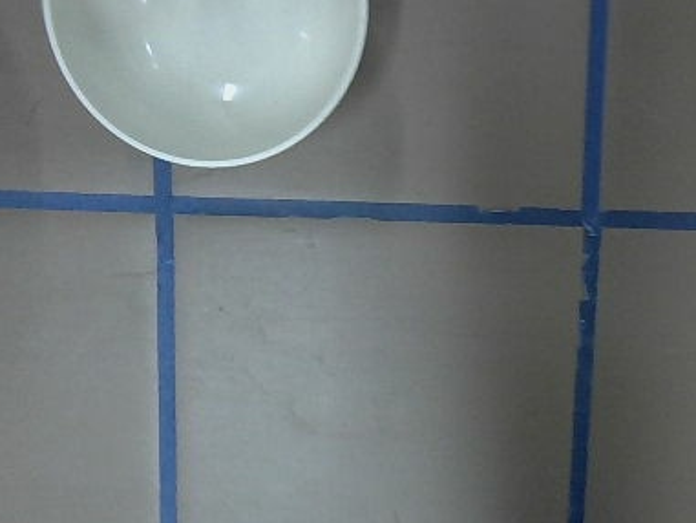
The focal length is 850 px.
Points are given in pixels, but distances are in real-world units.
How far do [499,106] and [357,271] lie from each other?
0.120 m

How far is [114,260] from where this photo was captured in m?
0.486

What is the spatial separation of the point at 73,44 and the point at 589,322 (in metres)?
0.307

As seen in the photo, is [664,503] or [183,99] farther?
[664,503]

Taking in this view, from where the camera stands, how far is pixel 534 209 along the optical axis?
0.470 metres

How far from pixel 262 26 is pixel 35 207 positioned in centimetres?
16.2

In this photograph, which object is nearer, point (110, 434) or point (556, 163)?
point (556, 163)

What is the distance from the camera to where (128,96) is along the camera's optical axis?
1.418 ft

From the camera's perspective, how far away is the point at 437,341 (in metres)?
0.482

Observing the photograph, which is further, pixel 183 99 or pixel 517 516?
pixel 517 516

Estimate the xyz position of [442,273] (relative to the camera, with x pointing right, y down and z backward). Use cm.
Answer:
(5.4, 0.7, -47.7)

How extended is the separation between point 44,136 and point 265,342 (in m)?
0.167

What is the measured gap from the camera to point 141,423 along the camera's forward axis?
0.497 metres

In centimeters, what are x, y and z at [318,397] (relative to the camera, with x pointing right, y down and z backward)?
(-1.7, 7.9, -49.0)

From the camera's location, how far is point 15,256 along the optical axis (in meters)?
0.488

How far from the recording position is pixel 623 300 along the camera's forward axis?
1.555 feet

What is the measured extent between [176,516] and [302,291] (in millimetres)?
156

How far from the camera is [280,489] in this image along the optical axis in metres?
0.498

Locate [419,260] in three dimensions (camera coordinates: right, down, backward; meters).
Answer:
(0.040, 0.000, -0.477)

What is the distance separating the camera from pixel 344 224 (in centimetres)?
47.7

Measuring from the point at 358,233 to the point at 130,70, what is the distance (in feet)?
0.483
